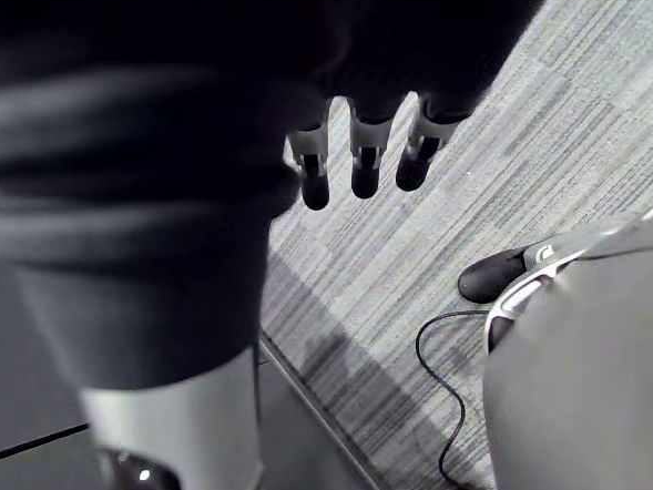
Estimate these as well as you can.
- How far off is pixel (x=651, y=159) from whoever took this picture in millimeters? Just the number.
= 508
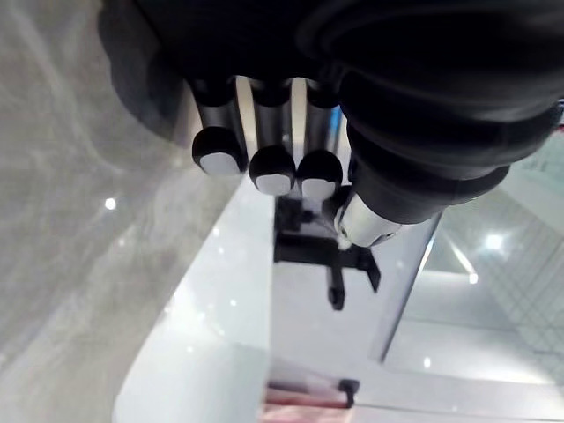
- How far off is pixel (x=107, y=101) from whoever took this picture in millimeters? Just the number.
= 71
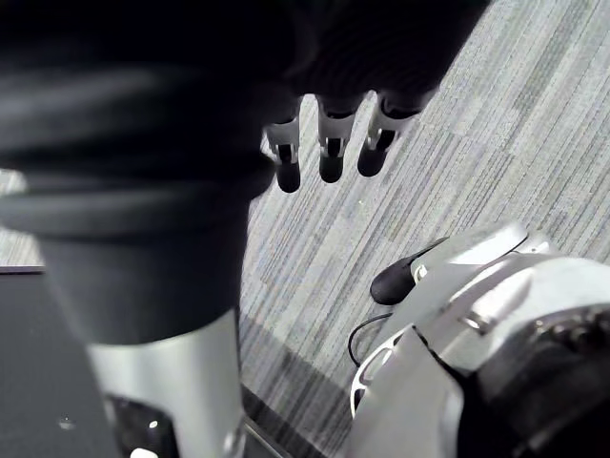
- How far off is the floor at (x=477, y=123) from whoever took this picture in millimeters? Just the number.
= 573
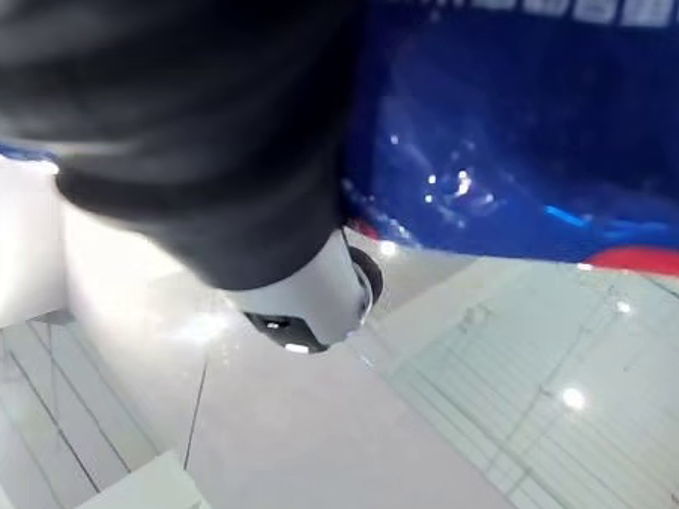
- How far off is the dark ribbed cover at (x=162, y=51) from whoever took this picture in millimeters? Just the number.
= 50
